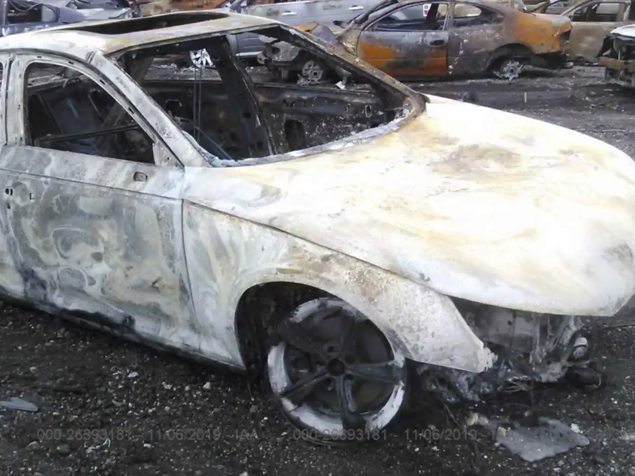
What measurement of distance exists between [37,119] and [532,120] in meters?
2.76

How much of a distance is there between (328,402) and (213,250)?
2.52ft

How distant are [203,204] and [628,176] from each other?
205cm

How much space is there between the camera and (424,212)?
2912mm

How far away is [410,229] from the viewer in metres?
2.76

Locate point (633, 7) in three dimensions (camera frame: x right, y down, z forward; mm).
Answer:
(5284, -3859, 13071)

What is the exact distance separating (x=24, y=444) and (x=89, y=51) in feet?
5.73

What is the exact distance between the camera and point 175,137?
126 inches

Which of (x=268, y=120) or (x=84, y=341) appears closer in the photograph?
(x=84, y=341)

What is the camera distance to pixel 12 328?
4.11m

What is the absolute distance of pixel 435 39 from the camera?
11.4 meters

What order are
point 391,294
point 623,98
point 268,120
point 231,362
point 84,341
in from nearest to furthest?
point 391,294, point 231,362, point 84,341, point 268,120, point 623,98

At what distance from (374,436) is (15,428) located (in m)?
1.53

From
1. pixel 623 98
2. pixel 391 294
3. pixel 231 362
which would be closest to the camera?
pixel 391 294

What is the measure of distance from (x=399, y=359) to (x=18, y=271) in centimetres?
206

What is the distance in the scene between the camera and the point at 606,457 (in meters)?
2.94

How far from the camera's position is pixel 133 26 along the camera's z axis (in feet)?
13.4

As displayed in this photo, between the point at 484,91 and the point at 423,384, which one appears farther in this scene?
the point at 484,91

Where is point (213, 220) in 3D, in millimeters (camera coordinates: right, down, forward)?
(-409, -68, 2984)

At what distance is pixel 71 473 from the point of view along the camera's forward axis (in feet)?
9.52

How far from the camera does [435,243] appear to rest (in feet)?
8.80

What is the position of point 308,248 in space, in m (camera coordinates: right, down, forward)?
(-0.03, 0.04, 2.77)

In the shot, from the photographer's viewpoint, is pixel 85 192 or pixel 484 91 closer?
pixel 85 192
